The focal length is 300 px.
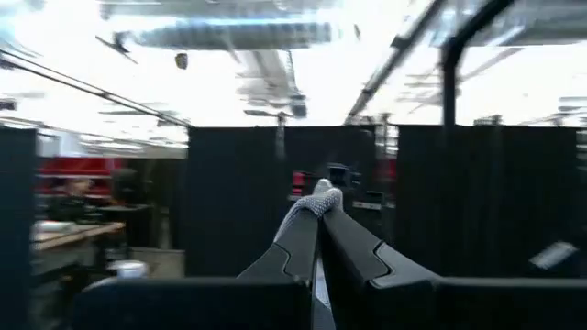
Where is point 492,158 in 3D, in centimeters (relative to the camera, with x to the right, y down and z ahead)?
(51.7, -2.6, 77.6)

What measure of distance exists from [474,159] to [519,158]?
12.0 centimetres

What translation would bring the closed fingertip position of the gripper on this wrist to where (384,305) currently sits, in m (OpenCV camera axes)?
(0.006, 0.005, -0.057)

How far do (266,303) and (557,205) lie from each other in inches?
38.84

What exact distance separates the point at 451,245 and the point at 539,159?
1.084 feet

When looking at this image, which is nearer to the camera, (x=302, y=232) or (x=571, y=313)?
(x=571, y=313)

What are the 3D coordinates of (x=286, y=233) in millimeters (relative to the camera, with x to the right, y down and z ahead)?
(-2, 17, 79)

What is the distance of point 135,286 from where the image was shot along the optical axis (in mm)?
33

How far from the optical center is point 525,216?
0.752m

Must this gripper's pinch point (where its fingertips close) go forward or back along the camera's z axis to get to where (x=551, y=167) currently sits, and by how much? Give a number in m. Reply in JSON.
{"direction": "forward", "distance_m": 0.662}

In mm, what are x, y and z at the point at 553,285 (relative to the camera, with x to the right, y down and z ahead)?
(30, 14, 34)

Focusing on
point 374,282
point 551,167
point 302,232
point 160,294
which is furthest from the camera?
point 551,167

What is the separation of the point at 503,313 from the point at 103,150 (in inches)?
149.68

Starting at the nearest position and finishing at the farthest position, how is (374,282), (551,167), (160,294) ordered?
1. (160,294)
2. (374,282)
3. (551,167)

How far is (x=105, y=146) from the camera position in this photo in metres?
3.186

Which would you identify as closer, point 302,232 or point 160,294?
point 160,294

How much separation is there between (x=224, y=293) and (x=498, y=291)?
0.032 metres

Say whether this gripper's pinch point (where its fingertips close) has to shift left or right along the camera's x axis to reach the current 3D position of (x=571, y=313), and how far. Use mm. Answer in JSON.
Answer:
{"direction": "right", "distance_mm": 23}

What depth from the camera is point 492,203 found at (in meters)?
0.760

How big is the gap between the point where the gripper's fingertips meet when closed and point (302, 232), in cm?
3.1

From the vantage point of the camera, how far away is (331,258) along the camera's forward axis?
8.5 centimetres

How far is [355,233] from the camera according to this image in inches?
3.13

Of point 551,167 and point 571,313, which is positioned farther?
point 551,167

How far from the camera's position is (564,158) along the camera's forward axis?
0.775 meters

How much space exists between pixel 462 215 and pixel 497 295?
838 mm

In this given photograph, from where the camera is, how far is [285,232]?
80 mm

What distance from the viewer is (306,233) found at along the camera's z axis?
79 millimetres
